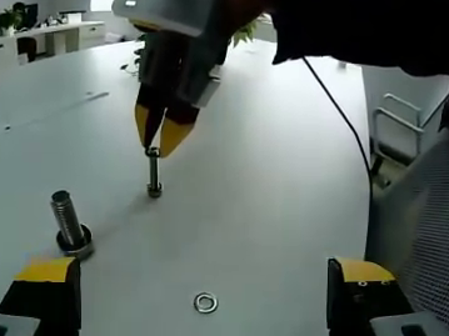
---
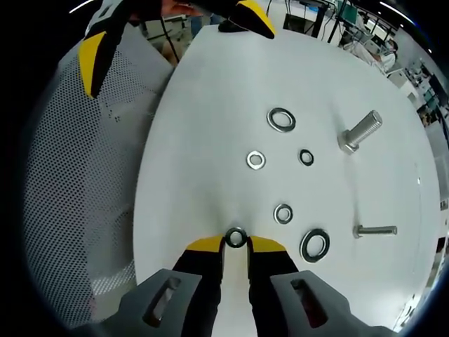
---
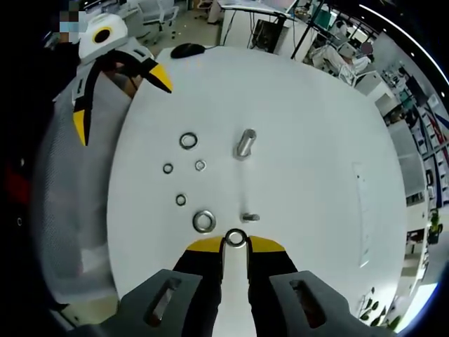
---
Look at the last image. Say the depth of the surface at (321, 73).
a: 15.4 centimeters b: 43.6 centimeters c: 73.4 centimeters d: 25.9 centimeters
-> b
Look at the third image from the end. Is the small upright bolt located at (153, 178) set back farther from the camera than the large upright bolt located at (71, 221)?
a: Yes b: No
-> a
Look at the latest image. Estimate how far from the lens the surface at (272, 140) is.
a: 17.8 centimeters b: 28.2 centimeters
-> b
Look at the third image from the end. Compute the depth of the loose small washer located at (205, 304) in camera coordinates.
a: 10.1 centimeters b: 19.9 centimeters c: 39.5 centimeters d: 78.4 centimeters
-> b
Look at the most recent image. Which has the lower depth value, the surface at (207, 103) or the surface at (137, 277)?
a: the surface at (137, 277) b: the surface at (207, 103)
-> a
